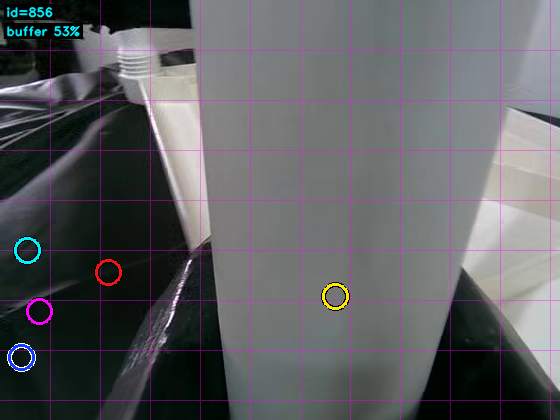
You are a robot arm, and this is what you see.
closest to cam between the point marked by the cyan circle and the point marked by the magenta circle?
point marked by the magenta circle
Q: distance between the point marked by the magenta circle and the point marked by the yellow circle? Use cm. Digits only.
24.3
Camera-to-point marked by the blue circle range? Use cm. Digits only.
20.1
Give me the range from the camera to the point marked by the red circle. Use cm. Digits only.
25.4
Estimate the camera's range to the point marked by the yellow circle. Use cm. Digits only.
5.2
